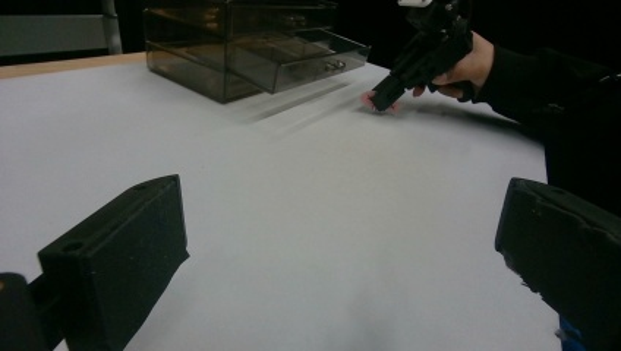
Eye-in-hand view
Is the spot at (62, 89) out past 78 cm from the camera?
No.
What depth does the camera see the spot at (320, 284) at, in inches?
The depth is 7.0 in.
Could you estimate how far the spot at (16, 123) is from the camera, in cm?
Estimated at 25.8 cm.
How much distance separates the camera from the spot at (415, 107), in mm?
It's roughly 464 mm from the lens.
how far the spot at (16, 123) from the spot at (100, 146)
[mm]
Around 76 mm, point to point.
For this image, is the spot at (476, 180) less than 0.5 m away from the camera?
Yes.
